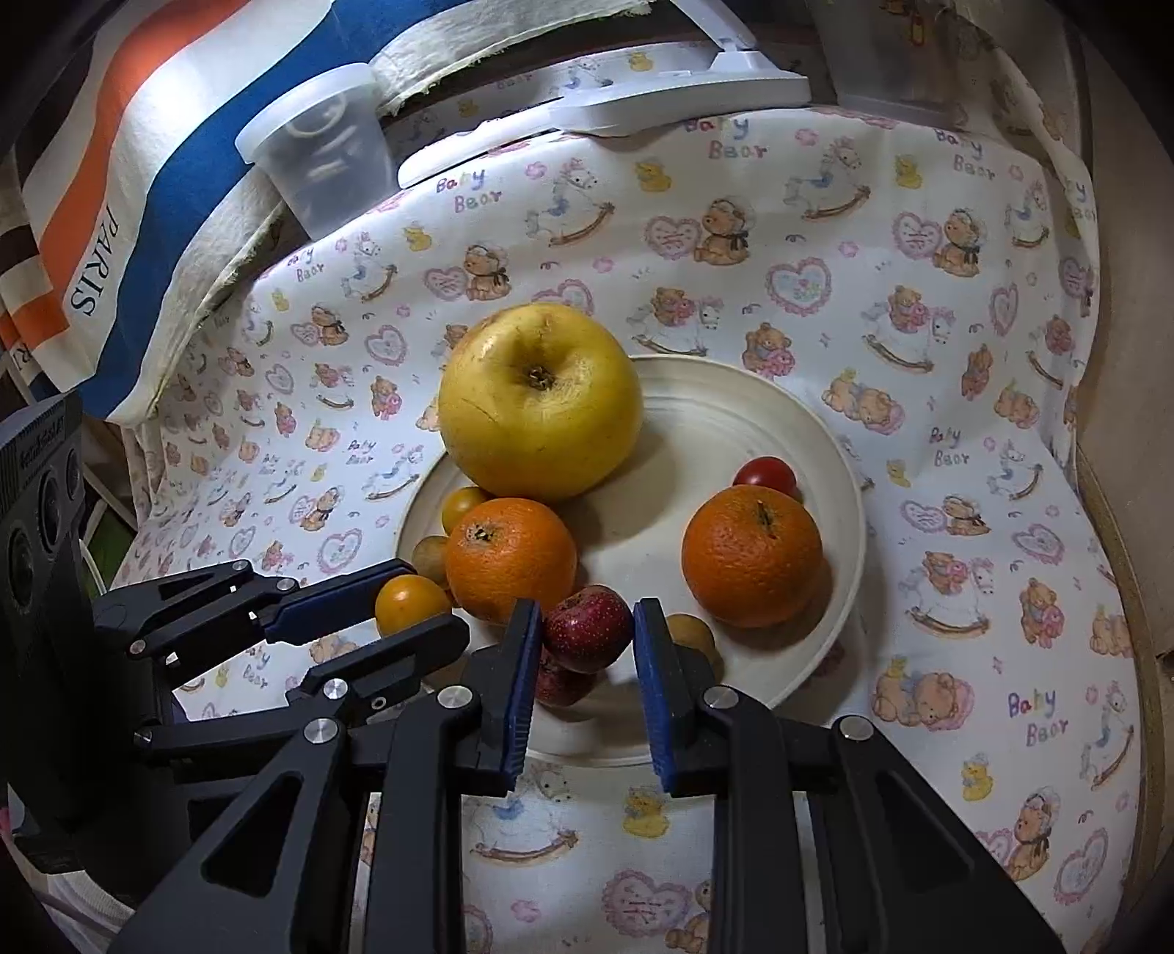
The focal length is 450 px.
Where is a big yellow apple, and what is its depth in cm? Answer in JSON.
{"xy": [540, 405], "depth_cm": 16.1}
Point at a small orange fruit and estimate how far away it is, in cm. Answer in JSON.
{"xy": [511, 551], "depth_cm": 15.2}
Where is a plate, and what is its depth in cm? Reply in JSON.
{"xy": [711, 415], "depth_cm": 21.5}
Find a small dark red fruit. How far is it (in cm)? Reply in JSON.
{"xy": [764, 472], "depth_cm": 17.0}
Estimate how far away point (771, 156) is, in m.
0.152
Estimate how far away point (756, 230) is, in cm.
18.5
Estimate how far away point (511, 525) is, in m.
0.157
